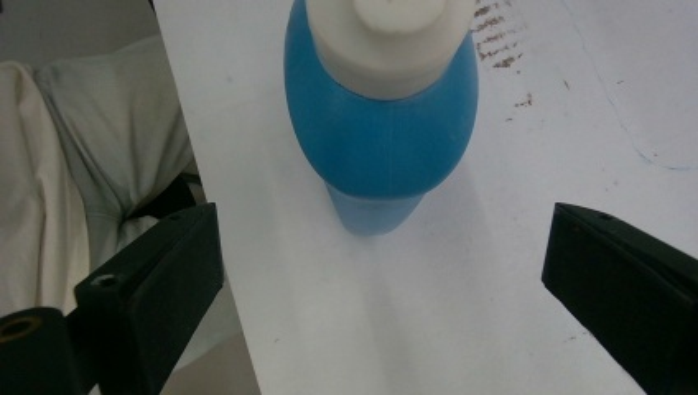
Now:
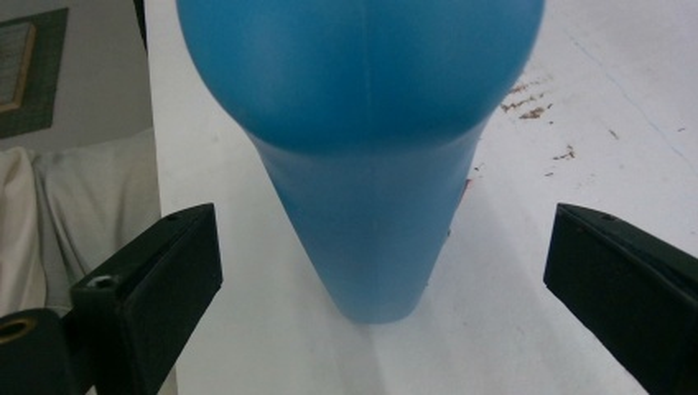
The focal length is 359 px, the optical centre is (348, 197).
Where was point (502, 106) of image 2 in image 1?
[481, 55]
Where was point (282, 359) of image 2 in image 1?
[301, 258]
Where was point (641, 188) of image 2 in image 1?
[576, 133]
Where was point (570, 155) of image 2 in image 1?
[528, 103]
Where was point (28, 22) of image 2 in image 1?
out of view
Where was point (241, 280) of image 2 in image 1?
[265, 202]
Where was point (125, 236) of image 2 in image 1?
[139, 150]
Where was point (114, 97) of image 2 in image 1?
out of view
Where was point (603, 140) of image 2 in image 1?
[557, 90]
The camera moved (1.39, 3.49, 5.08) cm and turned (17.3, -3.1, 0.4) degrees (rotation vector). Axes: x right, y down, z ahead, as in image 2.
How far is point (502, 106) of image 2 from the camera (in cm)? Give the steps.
In image 1: (481, 55)
Lens distortion: small
Without the rotation = (481, 55) rotated by (-17.3, 3.1, -0.4) degrees = (493, 168)
Shift in y = 168 − 106 = 62 px
Pixels from centre = 168 − 197 = -29 px
Depth = (focal length × move down − pixels from centre × move ahead) ÷ shift = (359 × 3.49 − (-29) × 5.08) ÷ 62 = (1252.91 − (-147.32)) ÷ 62 = 1400.23 ÷ 62 = 22.6 cm
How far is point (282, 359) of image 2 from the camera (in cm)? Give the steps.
In image 1: (301, 258)
Lens distortion: small
Without the rotation = (301, 258) rotated by (-17.3, 3.1, -0.4) degrees = (318, 379)
Shift in x = 318 − 282 = 36 px
Pixels from centre = 318 − 348 = -30 px
Depth = (focal length × move right − pixels from centre × move ahead) ÷ shift = (359 × 1.39 − (-30) × 5.08) ÷ 36 = (499.01 − (-152.4)) ÷ 36 = 651.41 ÷ 36 = 18.1 cm
